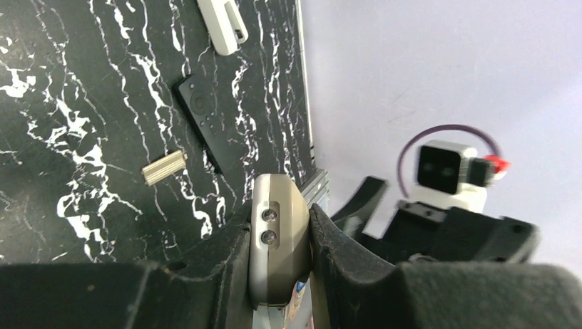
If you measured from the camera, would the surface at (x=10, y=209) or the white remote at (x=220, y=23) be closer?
The surface at (x=10, y=209).
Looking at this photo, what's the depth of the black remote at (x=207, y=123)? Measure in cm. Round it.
Roughly 42 centimetres.
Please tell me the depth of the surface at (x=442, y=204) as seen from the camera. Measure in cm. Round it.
Roughly 28 centimetres.
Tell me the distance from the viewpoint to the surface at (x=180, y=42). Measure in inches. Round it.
Roughly 15 inches.
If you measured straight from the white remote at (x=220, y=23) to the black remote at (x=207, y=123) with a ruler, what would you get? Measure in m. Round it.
Roughly 0.14 metres.
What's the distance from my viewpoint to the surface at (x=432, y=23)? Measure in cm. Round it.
Roughly 60 centimetres.
